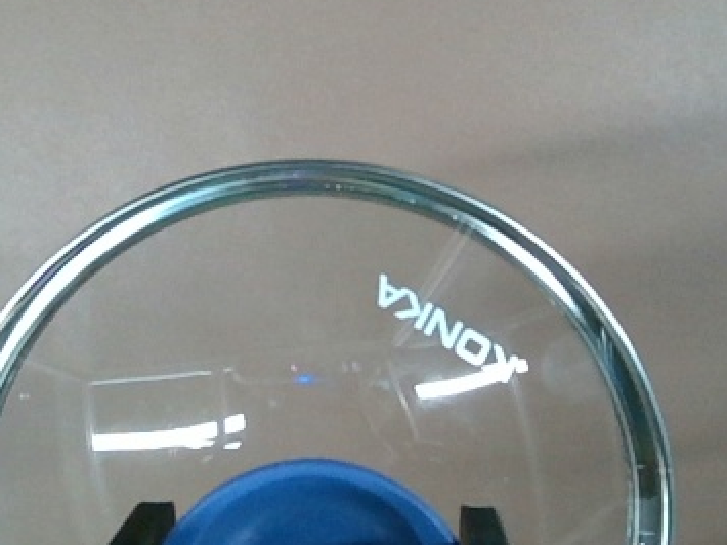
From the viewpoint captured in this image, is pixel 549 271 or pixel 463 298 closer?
pixel 549 271

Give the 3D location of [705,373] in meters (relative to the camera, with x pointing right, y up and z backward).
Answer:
(0.197, -0.058, -0.456)

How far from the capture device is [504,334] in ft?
0.971

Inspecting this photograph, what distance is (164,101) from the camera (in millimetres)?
438

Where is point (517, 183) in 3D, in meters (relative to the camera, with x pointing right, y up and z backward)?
(0.086, 0.050, -0.443)

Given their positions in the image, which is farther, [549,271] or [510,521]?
[510,521]

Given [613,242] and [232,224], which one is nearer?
[232,224]

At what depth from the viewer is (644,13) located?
431 mm

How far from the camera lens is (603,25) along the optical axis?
43.2 centimetres

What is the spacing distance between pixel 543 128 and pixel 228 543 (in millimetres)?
348

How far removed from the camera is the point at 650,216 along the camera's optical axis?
0.445 m

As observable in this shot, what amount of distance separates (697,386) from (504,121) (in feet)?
0.619

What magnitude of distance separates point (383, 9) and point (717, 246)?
0.752 feet

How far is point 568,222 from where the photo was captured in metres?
0.445

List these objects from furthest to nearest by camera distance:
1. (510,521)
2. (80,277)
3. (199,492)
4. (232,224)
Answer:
1. (232,224)
2. (510,521)
3. (199,492)
4. (80,277)

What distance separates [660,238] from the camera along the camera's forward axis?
44.6 cm

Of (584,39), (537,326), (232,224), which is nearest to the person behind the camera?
(537,326)

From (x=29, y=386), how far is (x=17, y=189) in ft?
0.681

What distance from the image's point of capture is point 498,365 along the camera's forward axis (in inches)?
11.49

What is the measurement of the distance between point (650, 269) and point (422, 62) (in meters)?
0.173

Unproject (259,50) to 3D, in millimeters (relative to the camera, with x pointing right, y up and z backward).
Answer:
(-57, 122, -434)

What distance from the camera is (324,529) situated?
0.141m

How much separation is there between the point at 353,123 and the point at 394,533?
325 mm
